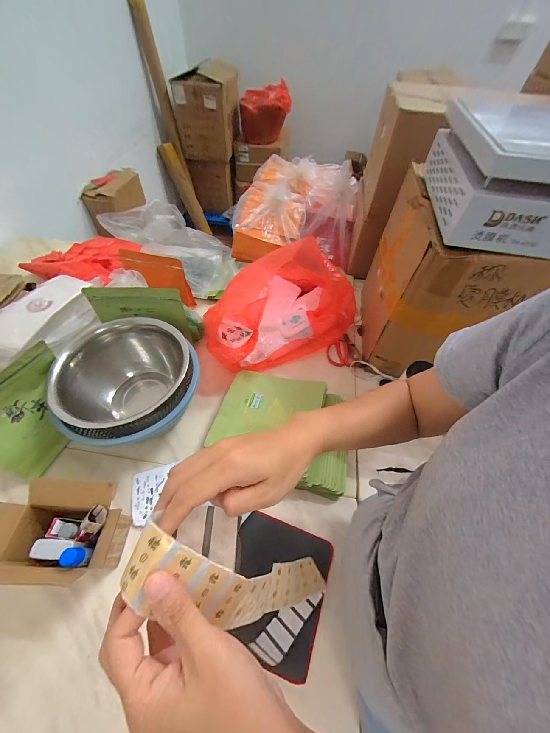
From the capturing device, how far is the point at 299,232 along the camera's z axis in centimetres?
104.2

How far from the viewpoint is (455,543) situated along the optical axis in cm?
21.4

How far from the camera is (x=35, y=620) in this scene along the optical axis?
0.471m

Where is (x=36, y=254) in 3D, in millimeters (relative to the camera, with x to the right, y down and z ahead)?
(-923, -433, 1063)

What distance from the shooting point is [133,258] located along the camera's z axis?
0.794m

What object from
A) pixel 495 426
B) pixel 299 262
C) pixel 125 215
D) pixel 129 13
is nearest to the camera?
pixel 495 426

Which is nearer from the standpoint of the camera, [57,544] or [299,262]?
[57,544]

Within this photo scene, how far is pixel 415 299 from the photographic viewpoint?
0.562m

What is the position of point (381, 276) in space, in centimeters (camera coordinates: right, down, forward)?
(28.8, -24.2, 74.2)

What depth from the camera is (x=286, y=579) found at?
330 mm

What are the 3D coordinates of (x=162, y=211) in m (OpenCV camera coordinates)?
(-0.492, -0.679, 1.203)

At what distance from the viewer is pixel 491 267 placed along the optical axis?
0.470 meters

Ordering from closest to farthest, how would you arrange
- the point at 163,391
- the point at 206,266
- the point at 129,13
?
the point at 163,391, the point at 206,266, the point at 129,13

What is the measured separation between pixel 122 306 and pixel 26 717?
73.0cm

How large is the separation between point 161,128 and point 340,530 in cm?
246.7

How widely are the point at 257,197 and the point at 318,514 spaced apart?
42.18 inches

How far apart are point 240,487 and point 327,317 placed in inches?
26.98

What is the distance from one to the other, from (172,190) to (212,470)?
251.7 centimetres

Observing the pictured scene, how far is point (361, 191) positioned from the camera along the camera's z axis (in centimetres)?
104.0

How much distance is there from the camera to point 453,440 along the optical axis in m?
0.240

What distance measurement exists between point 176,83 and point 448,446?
2.387m

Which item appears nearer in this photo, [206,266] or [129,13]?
[206,266]
